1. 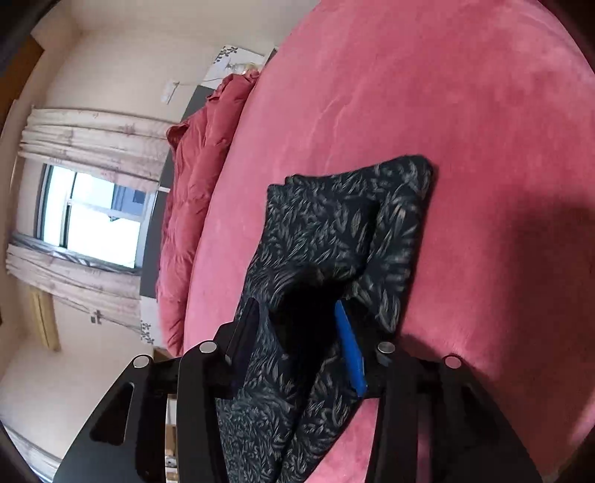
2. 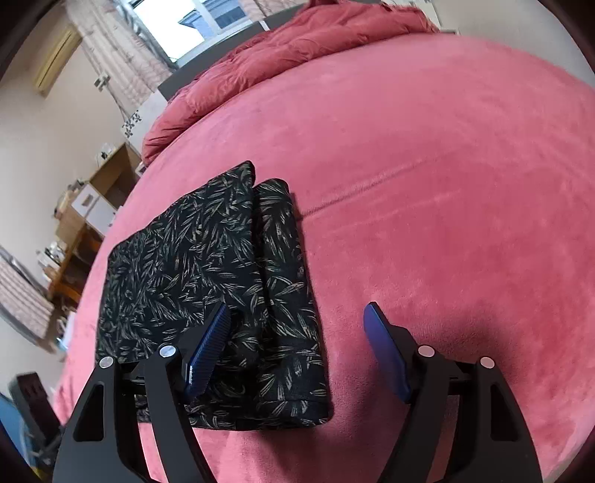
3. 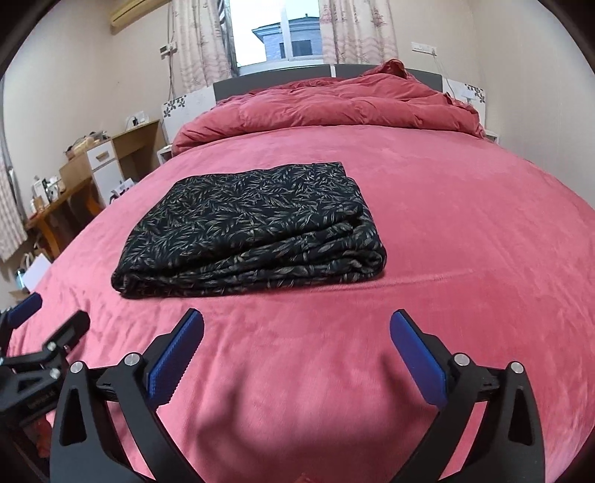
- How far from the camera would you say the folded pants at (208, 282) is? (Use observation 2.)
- about 14.8cm
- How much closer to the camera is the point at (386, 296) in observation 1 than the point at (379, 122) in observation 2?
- 13.3cm
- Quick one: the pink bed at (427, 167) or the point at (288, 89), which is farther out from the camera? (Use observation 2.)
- the point at (288, 89)
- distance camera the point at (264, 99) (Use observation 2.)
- about 53.3cm
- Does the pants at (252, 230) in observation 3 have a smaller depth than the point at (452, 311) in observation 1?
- no
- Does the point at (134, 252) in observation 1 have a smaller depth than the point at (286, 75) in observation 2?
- no
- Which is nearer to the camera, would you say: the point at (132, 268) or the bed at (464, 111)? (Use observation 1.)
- the bed at (464, 111)
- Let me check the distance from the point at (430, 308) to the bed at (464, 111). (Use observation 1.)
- about 9.9cm
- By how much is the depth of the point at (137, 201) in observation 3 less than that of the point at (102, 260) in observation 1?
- 102.3cm
